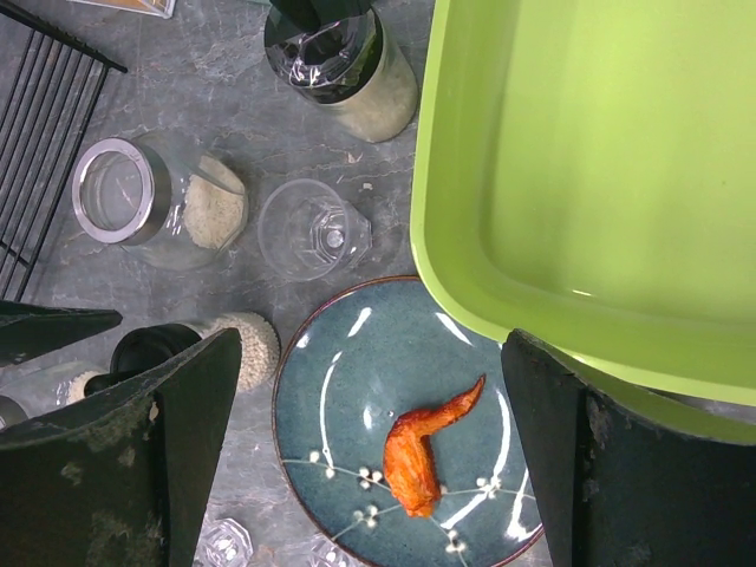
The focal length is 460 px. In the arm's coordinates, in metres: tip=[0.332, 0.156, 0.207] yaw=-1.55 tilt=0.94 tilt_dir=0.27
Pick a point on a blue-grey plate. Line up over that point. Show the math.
Blue-grey plate: at (379, 354)
Going straight down, the gripper lands at: (452, 314)
Gap right in the image ≈ -0.055 m
Gap up in the image ≈ -0.031 m
Image right, in the arm's axes = (cos(yaw), sin(yaw)) = (cos(-1.55), sin(-1.55)) = (0.021, -1.000)
Image up, in the arm's axes = (-sin(yaw), cos(yaw)) = (1.000, 0.021)
Move = gap right × image right + gap up × image up = -0.055 × (0.021, -1.000) + (-0.031) × (1.000, 0.021) = (-0.032, 0.054) m
Target = tip + move = (0.332, 0.156) + (-0.032, 0.054) = (0.300, 0.210) m
Distance to move = √((-0.032)² + 0.054²) = 0.063 m
Lined up to begin with (within 0.02 m)? 0.063 ≥ 0.02, so no
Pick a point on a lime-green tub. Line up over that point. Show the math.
Lime-green tub: at (584, 194)
Going straight down, the gripper lands at: (452, 314)
Gap right in the image ≈ 0.086 m
Gap up in the image ≈ 0.079 m
Image right, in the arm's axes = (cos(yaw), sin(yaw)) = (cos(-1.55), sin(-1.55)) = (0.021, -1.000)
Image up, in the arm's axes = (-sin(yaw), cos(yaw)) = (1.000, 0.021)
Move = gap right × image right + gap up × image up = 0.086 × (0.021, -1.000) + 0.079 × (1.000, 0.021) = (0.081, -0.084) m
Target = tip + move = (0.332, 0.156) + (0.081, -0.084) = (0.413, 0.072) m
Distance to move = √(0.081² + (-0.084)²) = 0.117 m
Lined up to begin with (within 0.02 m)? 0.117 ≥ 0.02, so no
